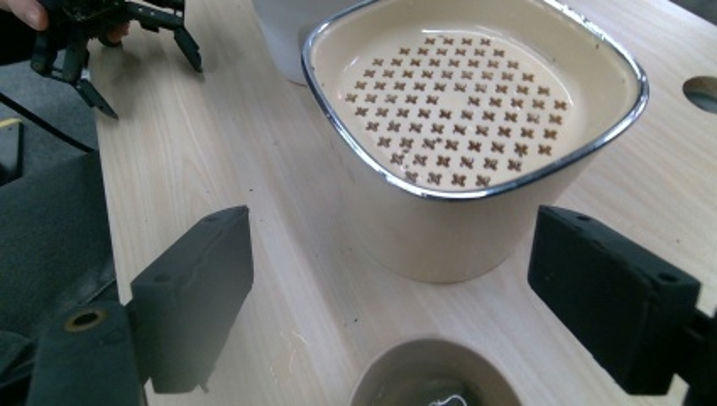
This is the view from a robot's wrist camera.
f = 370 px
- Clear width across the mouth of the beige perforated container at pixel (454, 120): 14.1 cm
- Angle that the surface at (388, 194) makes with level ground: 80 deg
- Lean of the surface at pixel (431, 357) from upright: 13 deg
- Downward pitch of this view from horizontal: 58 deg
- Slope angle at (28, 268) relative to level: 39 deg
